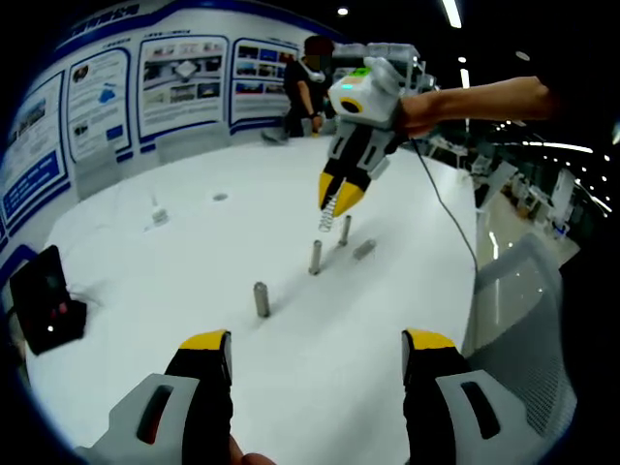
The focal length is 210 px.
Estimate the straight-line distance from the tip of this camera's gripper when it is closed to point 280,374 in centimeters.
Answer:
11.8

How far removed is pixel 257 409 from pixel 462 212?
0.78 metres

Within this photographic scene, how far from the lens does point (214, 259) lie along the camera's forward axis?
313mm

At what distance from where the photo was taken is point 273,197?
0.51 m

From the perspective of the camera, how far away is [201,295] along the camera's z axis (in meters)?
0.25

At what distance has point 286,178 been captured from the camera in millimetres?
624

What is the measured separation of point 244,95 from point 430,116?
2.33 meters

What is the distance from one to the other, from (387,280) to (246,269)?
225mm

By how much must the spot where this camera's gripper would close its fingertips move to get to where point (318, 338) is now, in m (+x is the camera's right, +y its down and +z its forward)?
(0.002, 0.062, 0.109)

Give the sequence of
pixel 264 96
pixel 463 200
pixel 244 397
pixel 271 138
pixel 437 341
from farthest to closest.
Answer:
pixel 264 96 → pixel 271 138 → pixel 463 200 → pixel 244 397 → pixel 437 341

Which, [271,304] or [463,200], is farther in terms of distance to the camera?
[463,200]

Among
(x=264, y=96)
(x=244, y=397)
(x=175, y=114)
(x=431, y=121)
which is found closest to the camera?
(x=244, y=397)

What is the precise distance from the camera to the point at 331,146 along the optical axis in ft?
0.83

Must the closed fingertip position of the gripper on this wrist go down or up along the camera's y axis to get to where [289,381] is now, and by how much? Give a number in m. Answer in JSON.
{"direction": "down", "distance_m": 0.094}

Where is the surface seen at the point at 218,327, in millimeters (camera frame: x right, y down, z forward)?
(-117, 112, 217)

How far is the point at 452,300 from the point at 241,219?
436mm

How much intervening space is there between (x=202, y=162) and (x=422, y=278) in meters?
0.89

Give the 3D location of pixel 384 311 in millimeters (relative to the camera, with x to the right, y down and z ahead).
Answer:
(99, 104, 263)

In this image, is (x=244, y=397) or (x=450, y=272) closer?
(x=244, y=397)

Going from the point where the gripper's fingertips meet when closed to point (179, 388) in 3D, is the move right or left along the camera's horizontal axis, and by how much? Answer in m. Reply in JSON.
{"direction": "left", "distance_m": 0.046}

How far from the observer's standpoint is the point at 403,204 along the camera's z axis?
558mm

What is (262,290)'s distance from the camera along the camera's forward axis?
211 millimetres

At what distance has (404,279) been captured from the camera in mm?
315

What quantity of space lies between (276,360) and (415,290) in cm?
23.5

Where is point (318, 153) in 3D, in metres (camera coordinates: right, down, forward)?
(0.024, -0.409, 0.947)

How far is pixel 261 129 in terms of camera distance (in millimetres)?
2235

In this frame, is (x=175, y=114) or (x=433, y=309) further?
(x=175, y=114)
